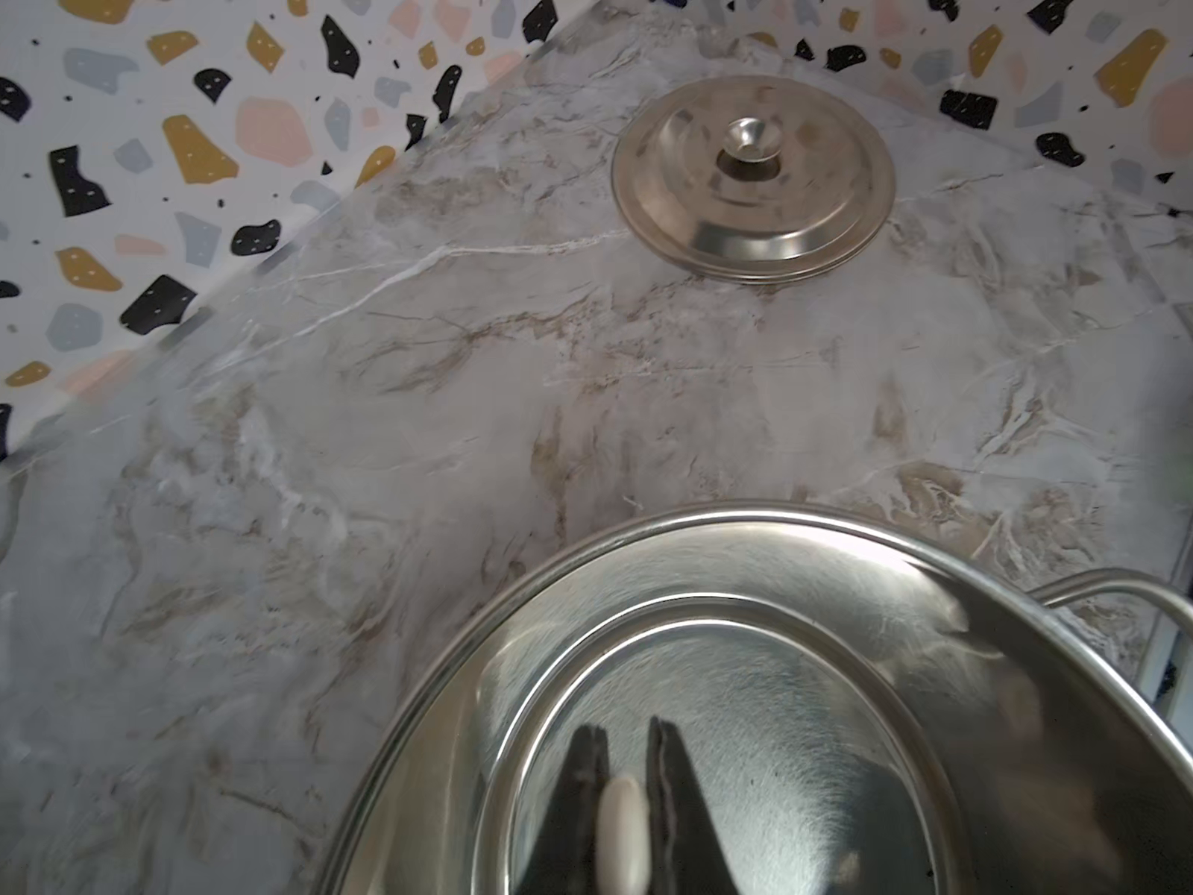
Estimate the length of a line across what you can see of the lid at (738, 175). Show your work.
True size ≈ 25.9 cm
Opposite edges: (615, 156), (891, 200)
Size in pixels = √((891 - 615)² + (200 - 156)²) = 279 px
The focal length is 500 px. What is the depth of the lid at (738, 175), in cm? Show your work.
Distance = focal length × true size / size in pixels = 500 × 25.9 / 279 = 46.4 cm
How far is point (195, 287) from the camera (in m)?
0.445
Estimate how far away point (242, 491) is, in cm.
36.5
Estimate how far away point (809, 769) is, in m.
0.286
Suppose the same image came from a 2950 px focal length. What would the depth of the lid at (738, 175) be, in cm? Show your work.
Distance = focal length × true size / size in pixels = 2950 × 25.9 / 279 = 273.9 cm
